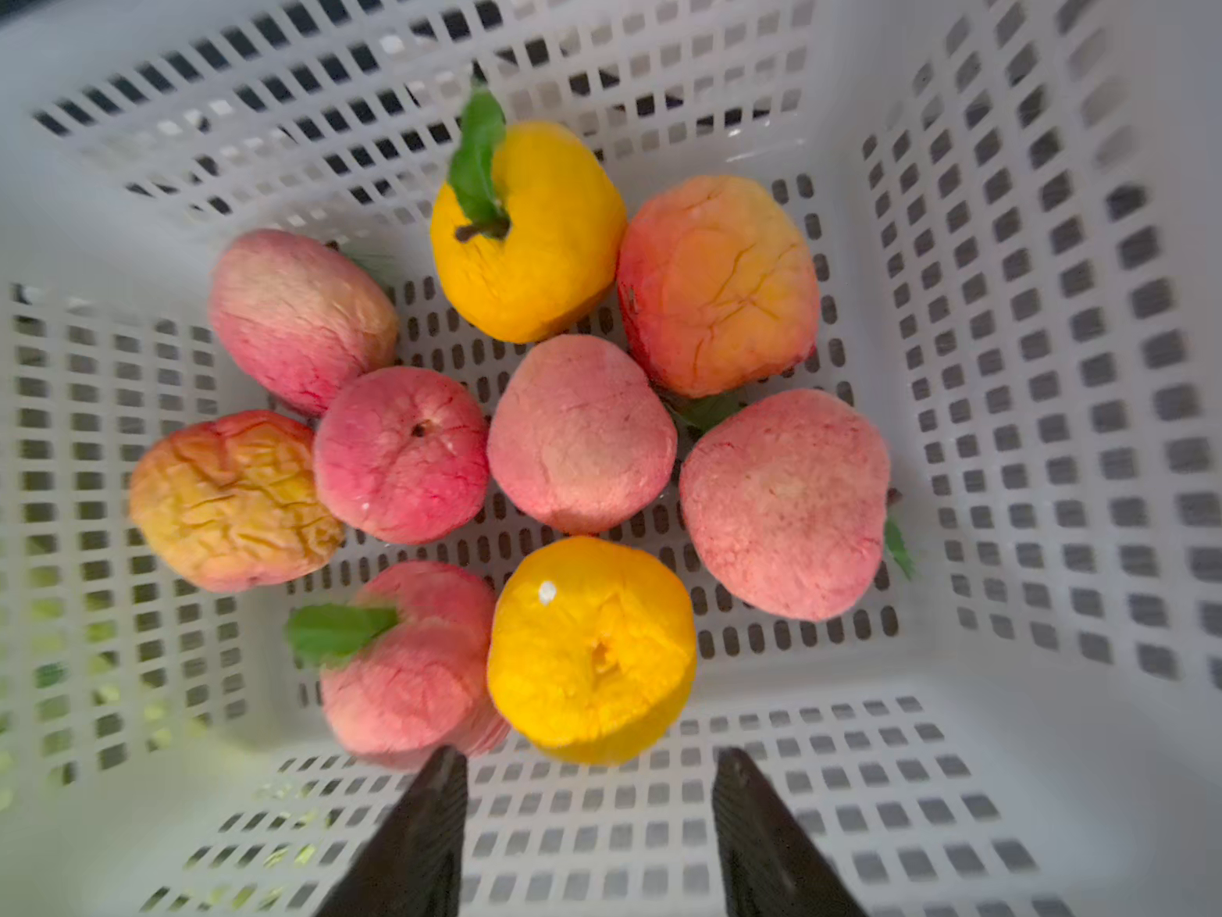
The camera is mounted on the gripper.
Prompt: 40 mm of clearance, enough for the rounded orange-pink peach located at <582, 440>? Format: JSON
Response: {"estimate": false}

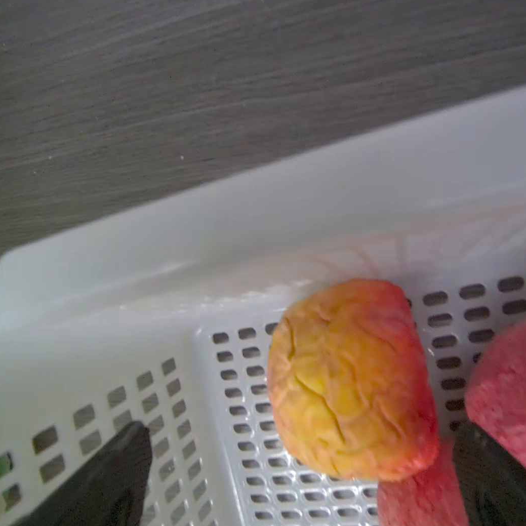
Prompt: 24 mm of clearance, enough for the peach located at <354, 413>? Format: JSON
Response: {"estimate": false}

